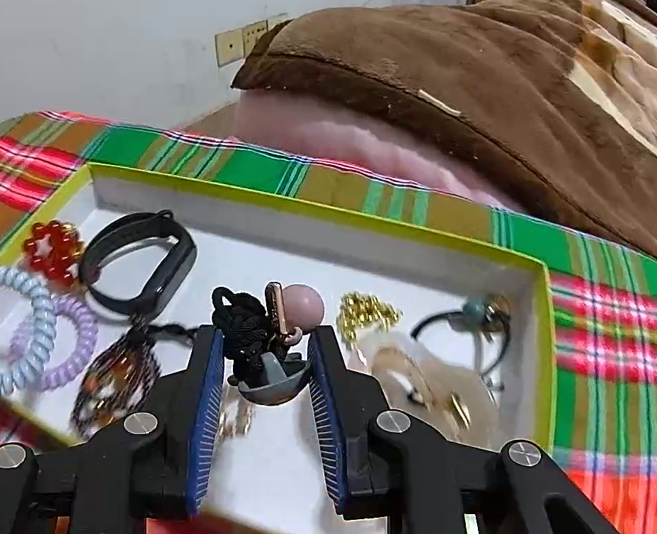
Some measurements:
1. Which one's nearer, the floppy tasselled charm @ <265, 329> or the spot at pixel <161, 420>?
the spot at pixel <161, 420>
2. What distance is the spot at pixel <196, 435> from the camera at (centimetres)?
7.8cm
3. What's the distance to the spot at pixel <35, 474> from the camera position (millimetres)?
60mm
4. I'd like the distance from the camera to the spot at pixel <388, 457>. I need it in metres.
0.077m
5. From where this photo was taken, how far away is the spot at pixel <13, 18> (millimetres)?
548mm
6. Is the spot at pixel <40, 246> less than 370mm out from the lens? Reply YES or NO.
YES
